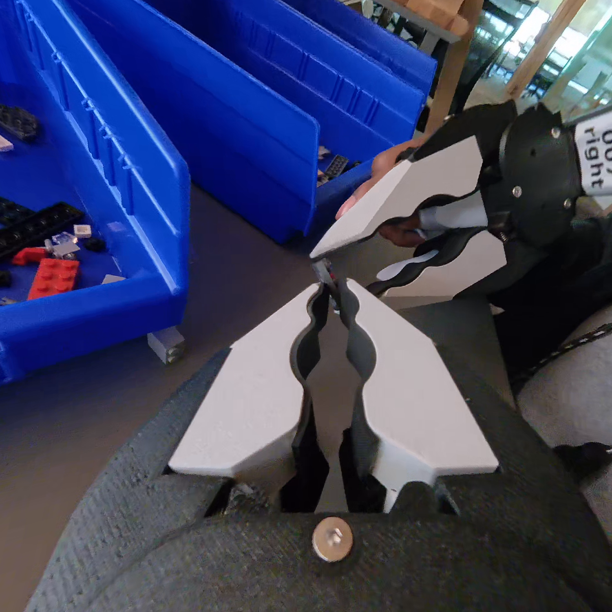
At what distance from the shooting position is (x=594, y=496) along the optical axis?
17.5cm

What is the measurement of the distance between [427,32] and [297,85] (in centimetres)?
111.2

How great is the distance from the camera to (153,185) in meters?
0.145

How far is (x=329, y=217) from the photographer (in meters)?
0.281

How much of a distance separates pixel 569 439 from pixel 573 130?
0.191 meters

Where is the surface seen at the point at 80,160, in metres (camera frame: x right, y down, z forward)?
(-0.132, -0.086, 0.210)

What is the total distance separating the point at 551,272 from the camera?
273mm

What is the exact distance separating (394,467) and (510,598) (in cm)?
2.7

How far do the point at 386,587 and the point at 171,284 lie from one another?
5.50 inches

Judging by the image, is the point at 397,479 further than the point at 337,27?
No

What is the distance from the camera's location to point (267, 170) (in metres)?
0.234

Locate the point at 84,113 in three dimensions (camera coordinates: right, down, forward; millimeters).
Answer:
(-115, -100, 186)

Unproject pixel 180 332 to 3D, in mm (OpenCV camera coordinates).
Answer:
(-73, 17, 199)

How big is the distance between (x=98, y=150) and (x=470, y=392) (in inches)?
8.29

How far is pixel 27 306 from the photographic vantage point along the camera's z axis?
5.09 inches

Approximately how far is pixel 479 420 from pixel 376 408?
0.90 inches

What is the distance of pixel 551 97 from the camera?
15.284ft

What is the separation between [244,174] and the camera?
9.85 inches

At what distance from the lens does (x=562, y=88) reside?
4.531 meters
